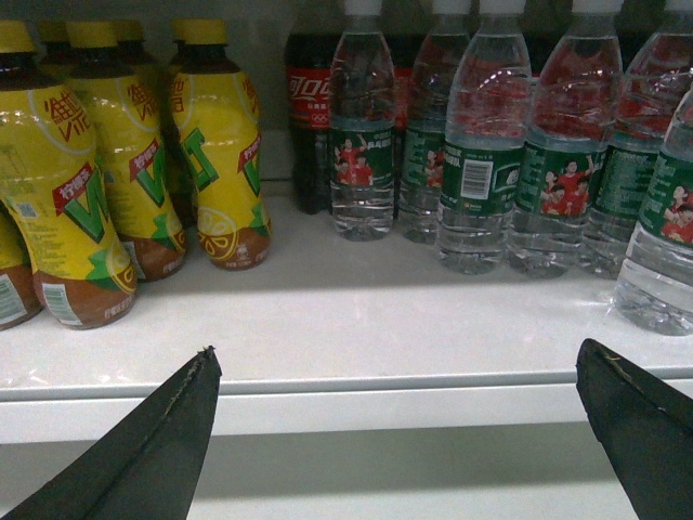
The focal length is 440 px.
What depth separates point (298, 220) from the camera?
496 mm

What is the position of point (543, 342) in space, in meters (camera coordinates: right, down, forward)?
(0.135, 0.051, 0.314)

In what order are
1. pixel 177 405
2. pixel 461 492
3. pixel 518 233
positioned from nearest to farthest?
pixel 177 405
pixel 518 233
pixel 461 492

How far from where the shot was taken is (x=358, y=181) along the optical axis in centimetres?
41.3

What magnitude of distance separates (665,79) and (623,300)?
163mm

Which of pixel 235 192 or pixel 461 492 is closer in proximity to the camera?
pixel 235 192

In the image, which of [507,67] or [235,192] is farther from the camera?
[235,192]

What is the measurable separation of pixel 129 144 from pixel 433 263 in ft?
0.894

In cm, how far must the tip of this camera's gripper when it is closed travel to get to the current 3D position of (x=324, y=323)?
23.8

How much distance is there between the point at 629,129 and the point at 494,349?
0.643ft

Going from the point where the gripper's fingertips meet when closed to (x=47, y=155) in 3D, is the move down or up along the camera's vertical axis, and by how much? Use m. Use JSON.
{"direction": "up", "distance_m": 0.093}

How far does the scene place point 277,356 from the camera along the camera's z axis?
11.90 inches

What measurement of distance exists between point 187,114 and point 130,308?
0.157 metres

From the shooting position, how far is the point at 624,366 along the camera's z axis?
8.7cm

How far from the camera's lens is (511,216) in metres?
0.372

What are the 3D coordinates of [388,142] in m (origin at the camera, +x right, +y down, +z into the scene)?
(0.030, -0.122, 0.405)

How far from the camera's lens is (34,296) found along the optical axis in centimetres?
32.8

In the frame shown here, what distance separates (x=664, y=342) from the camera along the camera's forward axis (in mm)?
313

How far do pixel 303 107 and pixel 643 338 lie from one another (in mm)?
361

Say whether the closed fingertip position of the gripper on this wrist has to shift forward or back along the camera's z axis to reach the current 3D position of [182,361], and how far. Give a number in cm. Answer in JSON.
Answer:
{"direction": "forward", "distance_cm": 19.8}

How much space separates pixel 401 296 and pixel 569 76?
206 millimetres

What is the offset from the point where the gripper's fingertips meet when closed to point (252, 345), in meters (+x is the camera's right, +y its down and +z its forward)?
(-0.083, 0.029, 0.213)

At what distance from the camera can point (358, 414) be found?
0.282m

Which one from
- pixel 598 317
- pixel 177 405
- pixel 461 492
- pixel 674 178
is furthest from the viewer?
pixel 461 492

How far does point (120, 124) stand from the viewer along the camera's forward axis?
31.0 centimetres

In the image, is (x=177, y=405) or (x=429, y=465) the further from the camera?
(x=429, y=465)

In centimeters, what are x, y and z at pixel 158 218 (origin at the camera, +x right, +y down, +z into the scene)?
(-16.3, -4.5, 35.9)
